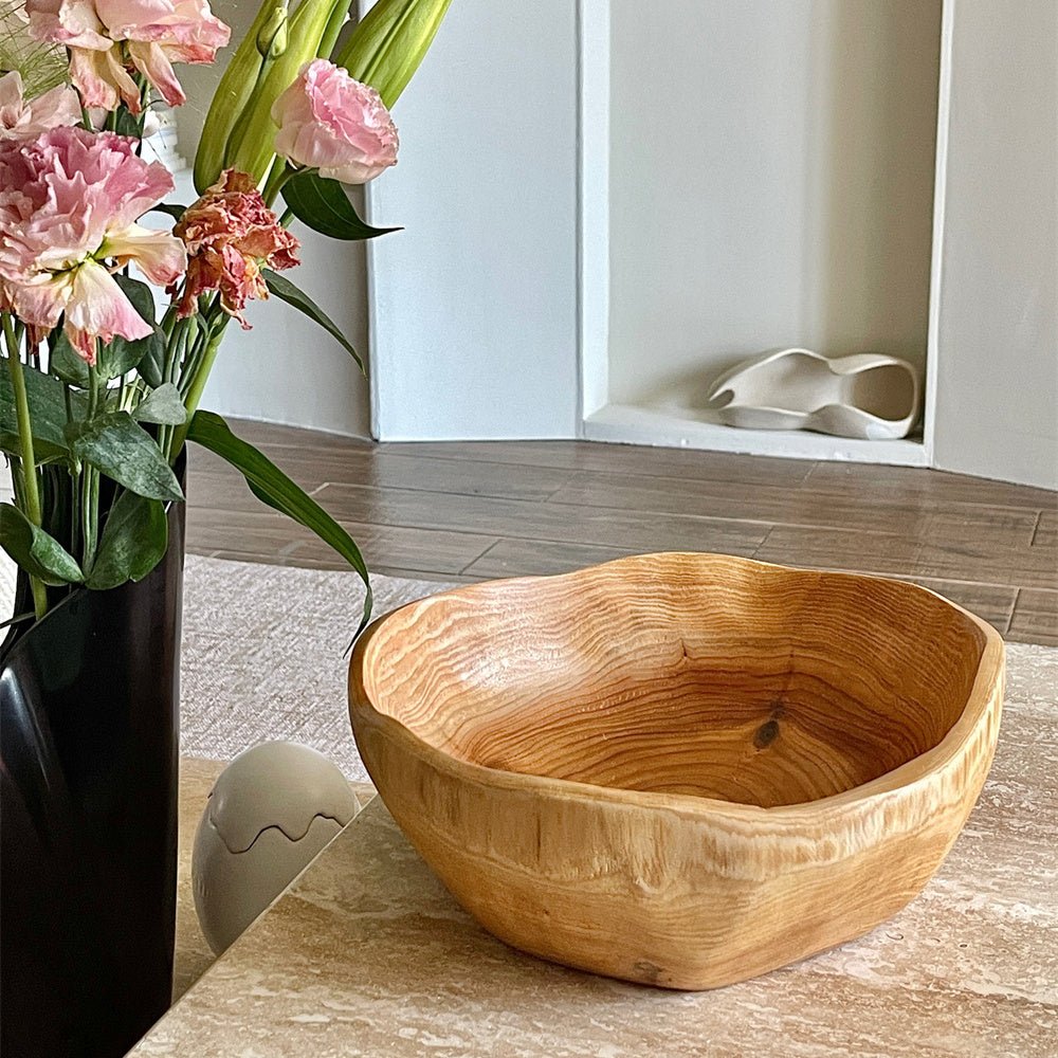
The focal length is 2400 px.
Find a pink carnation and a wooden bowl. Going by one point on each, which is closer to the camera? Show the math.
Pink carnation: at (232, 245), depth ≈ 101.8 cm
Wooden bowl: at (682, 755), depth ≈ 123.8 cm
Comparison: 101.8 < 123.8
Answer: pink carnation
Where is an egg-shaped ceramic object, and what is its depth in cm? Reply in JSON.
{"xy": [263, 833], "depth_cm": 131.6}
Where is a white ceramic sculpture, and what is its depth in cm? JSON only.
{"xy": [821, 394], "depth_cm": 409.9}
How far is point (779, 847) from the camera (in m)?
0.98
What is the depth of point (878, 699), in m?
1.23
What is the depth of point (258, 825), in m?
1.32
